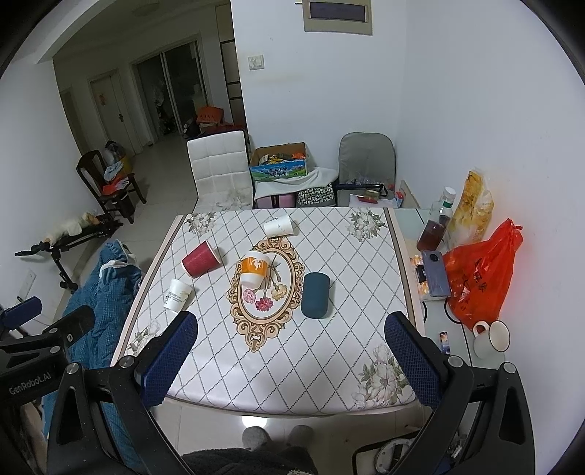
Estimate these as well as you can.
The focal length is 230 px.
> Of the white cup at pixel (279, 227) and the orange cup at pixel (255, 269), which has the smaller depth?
orange cup
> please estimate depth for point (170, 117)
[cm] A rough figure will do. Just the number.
393
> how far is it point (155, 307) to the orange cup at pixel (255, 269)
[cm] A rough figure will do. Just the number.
36
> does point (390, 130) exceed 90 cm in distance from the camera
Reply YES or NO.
YES
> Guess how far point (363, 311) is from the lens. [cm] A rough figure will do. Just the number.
57
